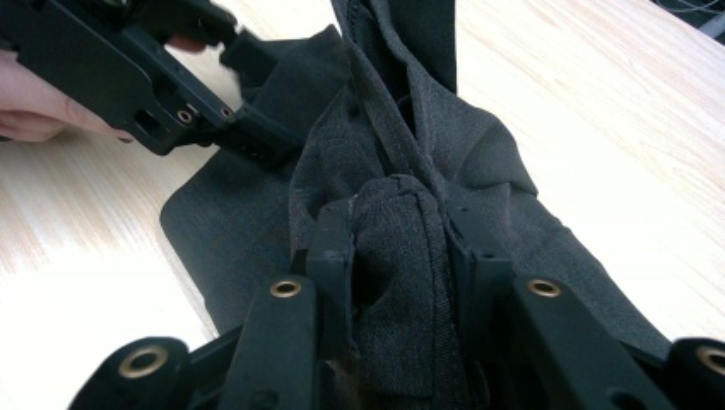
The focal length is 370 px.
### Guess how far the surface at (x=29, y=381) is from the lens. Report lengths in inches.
5.9 inches

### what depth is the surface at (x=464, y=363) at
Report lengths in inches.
3.2 inches

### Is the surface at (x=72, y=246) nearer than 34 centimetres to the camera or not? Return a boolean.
true

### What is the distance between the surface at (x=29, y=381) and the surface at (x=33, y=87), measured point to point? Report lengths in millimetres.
117 millimetres

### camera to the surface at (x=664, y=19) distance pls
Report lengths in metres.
0.330 metres

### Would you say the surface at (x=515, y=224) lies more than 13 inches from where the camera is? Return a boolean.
false

